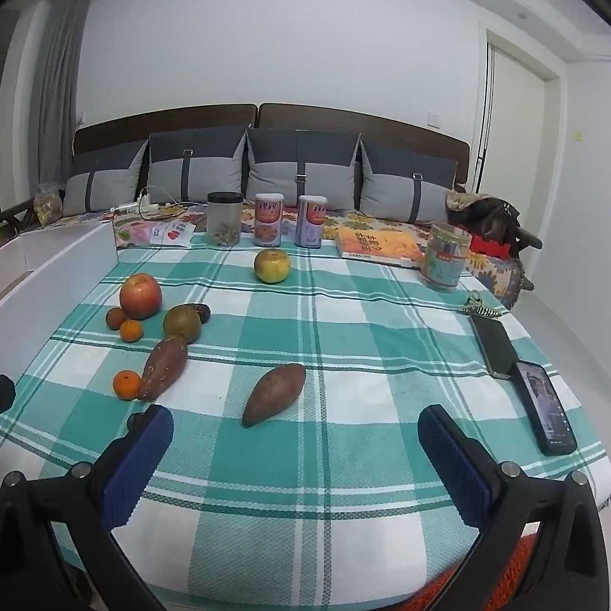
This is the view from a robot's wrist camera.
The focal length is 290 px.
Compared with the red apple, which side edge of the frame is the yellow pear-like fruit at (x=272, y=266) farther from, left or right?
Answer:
left
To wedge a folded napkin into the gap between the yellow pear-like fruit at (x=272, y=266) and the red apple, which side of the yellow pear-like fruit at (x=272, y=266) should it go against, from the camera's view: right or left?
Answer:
left
